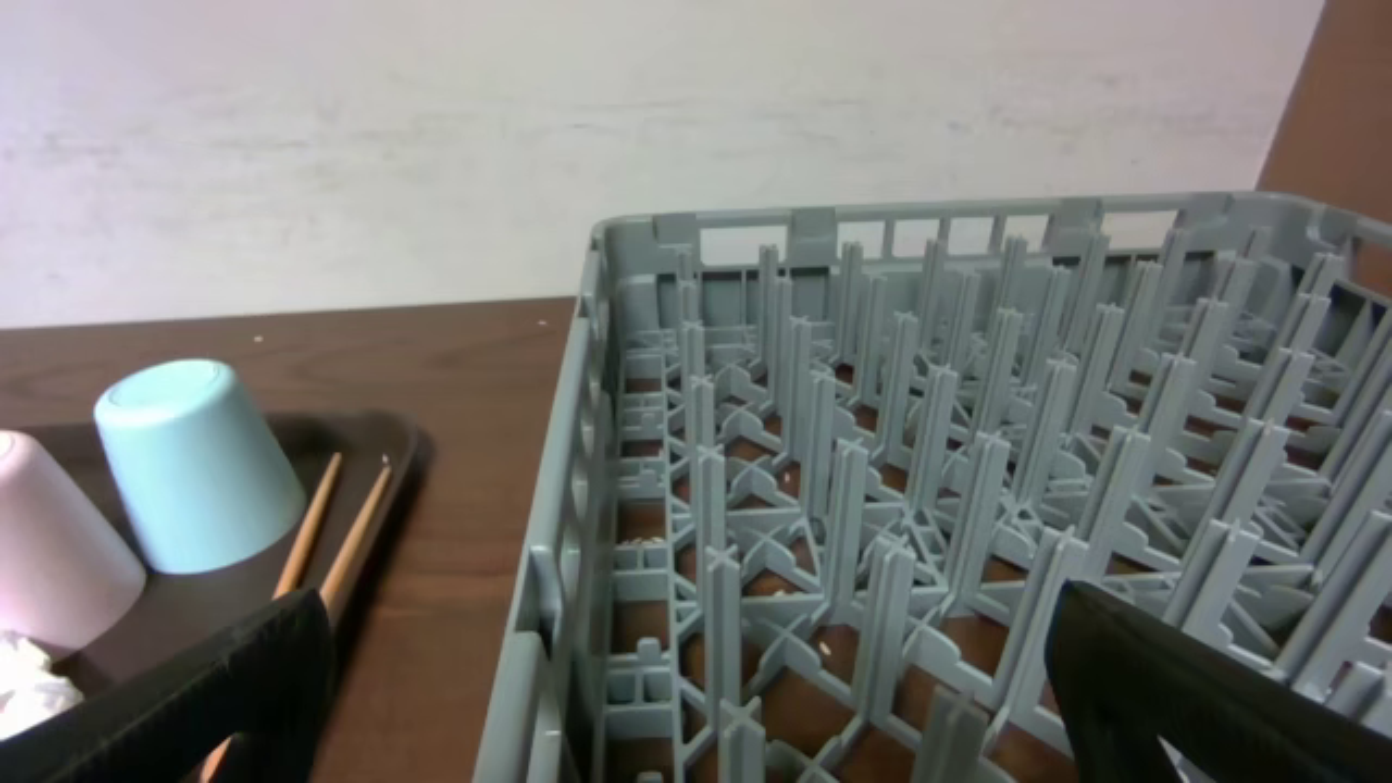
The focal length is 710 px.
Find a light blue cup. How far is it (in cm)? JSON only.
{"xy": [201, 466], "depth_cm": 31.3}
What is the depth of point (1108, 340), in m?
0.358
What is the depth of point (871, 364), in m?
0.454
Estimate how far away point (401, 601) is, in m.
0.318
